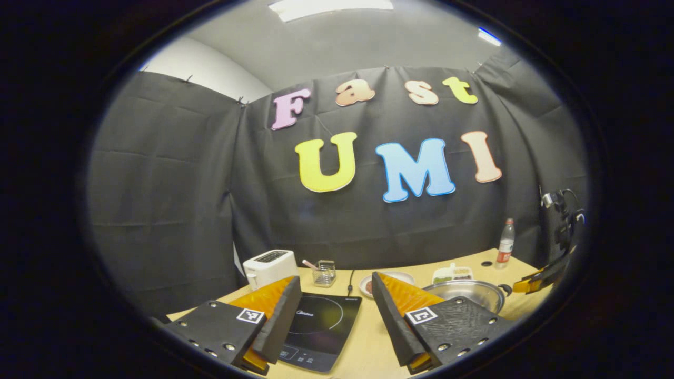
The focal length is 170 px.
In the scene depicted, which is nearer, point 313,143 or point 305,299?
point 305,299

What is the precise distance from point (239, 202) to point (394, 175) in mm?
942

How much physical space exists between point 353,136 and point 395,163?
0.268m

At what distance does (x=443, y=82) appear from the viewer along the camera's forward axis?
0.705m

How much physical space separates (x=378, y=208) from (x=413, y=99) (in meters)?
0.747

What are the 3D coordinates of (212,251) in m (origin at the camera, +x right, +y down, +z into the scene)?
(-0.714, 0.378, 0.717)

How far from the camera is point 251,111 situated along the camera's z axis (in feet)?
3.533

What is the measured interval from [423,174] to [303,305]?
2.605ft

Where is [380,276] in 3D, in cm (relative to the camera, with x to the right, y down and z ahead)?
(4.1, 8.9, 13.7)

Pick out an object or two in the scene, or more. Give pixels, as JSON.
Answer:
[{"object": "pot", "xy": [466, 292]}, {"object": "cooktop", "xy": [321, 329]}]

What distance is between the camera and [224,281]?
27.57 inches

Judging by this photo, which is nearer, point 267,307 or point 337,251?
point 267,307

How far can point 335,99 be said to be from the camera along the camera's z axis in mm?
899

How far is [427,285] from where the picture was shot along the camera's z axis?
0.471 metres

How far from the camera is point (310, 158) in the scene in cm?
87.9

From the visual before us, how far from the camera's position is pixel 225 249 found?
79.6 centimetres

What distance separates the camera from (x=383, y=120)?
808 millimetres

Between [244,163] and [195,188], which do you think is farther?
[244,163]
